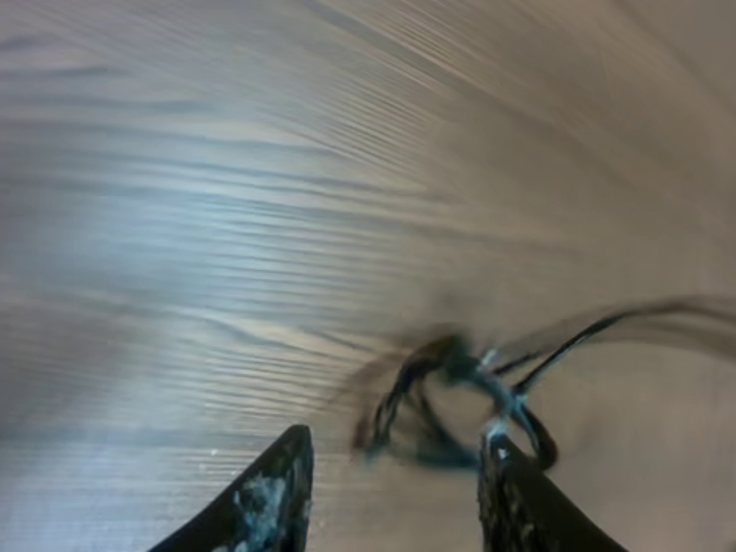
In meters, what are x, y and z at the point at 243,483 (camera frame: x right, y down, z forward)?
(-0.017, 0.029, 0.071)

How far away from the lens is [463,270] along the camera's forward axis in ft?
1.31

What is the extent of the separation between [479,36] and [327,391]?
302 mm

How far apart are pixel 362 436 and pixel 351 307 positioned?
95 mm

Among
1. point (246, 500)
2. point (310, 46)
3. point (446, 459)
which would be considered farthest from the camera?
point (446, 459)

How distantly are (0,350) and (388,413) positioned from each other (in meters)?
0.24

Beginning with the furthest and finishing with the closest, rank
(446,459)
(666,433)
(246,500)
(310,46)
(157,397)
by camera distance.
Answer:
(666,433), (446,459), (310,46), (157,397), (246,500)

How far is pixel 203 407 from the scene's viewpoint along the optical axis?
307 mm

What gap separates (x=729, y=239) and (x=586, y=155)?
31.5 centimetres

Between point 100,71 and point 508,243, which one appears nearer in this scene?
point 100,71

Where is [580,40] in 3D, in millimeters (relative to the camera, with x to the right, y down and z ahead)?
(202, -224, 457)

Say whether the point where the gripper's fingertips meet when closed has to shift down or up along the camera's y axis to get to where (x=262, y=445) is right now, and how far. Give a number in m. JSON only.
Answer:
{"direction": "down", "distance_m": 0.076}

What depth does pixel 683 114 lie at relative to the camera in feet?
1.81

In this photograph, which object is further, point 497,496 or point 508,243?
point 508,243

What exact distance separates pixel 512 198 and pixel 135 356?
1.019 feet

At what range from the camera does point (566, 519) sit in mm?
60

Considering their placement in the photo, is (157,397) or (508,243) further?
(508,243)

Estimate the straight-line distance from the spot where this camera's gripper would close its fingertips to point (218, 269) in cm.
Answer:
23.5

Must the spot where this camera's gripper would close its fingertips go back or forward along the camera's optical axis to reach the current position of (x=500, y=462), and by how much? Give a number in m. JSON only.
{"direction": "back", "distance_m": 0.018}

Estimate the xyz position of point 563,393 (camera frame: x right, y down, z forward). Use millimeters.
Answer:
(191, 115, 473)

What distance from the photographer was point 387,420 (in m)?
0.37

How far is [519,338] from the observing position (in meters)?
0.44

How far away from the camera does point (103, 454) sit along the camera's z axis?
0.28 metres

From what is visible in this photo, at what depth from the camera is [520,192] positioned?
1.404 ft

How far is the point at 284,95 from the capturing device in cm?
32.0

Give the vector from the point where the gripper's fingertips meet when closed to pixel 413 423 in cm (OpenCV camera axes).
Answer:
(3.0, 8.1, 29.0)
